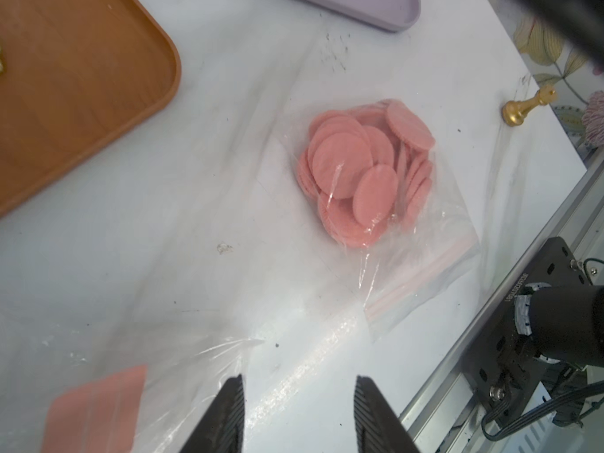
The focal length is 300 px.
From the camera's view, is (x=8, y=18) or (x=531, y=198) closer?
(x=8, y=18)

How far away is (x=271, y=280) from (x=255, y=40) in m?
0.184

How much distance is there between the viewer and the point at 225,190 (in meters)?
0.215

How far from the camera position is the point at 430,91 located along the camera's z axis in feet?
1.030

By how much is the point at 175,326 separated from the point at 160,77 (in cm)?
16.0

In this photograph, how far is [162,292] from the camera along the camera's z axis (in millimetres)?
188

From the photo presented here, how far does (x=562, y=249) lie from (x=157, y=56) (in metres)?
0.434

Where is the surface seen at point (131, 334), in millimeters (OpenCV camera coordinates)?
(-102, 61, 178)

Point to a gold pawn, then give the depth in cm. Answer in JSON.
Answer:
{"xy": [524, 106], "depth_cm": 33.6}

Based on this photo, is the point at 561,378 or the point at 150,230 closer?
the point at 150,230

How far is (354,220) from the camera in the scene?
21.8 cm

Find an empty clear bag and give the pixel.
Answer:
(17, 372)

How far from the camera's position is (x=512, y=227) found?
1.052 feet

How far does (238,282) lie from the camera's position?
0.678 ft

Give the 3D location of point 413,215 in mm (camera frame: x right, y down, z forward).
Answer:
(82, -7, 221)

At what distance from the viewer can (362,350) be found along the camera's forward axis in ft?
0.757

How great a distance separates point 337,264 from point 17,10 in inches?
10.37

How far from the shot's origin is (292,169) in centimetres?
23.8

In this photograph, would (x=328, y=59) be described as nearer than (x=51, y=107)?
No

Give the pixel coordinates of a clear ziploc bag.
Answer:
(422,243)
